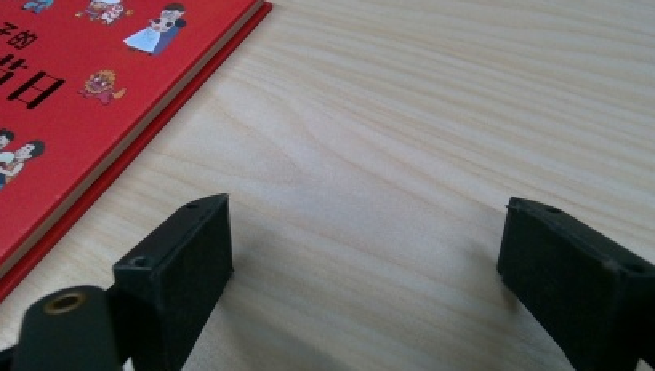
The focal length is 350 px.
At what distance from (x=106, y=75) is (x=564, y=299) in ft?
0.499

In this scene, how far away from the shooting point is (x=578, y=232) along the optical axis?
0.067 m

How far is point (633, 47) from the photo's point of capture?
0.148 metres

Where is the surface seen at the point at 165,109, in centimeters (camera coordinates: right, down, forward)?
(-6.0, -2.8, 13.0)

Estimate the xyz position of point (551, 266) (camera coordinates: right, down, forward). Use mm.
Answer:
(46, 16, 70)

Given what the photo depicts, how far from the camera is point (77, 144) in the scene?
0.364 ft

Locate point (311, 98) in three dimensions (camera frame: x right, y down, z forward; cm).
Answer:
(-0.6, -3.4, 13.5)

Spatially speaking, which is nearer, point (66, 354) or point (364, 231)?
point (66, 354)

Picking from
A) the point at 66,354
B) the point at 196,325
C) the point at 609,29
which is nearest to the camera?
the point at 66,354

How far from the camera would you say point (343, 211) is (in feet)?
0.363

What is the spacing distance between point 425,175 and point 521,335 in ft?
0.177

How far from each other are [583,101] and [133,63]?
171 mm

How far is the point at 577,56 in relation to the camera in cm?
14.6

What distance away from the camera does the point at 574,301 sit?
64 millimetres

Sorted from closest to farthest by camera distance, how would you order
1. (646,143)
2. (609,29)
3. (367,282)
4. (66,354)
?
(66,354), (367,282), (646,143), (609,29)

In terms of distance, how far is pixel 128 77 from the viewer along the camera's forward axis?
0.125 metres

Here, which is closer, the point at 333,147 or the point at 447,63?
the point at 333,147

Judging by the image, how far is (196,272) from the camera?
6.9cm

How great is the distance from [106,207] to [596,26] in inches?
8.38

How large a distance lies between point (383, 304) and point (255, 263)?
3.9cm

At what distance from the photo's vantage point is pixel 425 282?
99 millimetres

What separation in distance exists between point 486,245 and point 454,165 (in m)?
0.029

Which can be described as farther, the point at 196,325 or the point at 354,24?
the point at 354,24
